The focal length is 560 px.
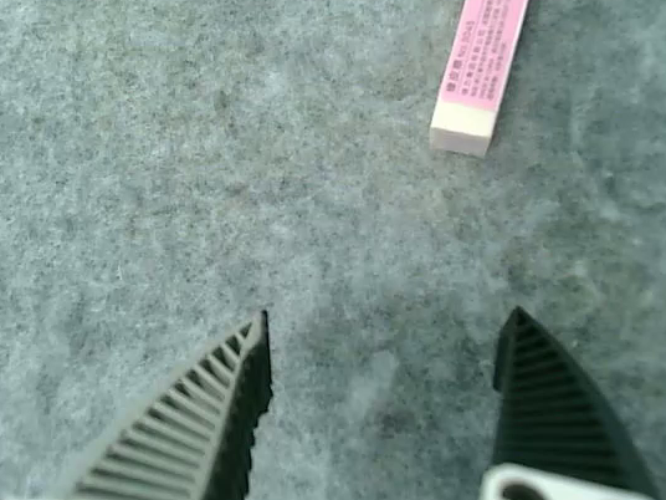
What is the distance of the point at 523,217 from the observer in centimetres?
14.1

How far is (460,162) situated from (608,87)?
41mm

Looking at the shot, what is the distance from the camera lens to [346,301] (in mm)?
144

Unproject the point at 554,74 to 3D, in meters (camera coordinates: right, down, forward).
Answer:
(0.057, -0.045, 0.145)

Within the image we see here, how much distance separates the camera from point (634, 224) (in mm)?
136

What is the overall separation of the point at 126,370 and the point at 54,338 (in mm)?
24

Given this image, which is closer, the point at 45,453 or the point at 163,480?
the point at 163,480

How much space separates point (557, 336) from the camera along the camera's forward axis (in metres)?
0.14

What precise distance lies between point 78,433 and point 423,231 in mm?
106

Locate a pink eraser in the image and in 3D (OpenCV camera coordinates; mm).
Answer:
[487,40], at (37, -50, 135)

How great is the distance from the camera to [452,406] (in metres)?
0.14

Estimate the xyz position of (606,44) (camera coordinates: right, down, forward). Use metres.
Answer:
(0.070, -0.052, 0.144)

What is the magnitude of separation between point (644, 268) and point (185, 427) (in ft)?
0.36

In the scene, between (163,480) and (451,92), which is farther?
(451,92)

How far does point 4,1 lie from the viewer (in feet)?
0.59

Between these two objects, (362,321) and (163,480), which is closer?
(163,480)

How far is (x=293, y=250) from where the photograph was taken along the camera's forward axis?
0.15m

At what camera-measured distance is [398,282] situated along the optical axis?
0.469 feet
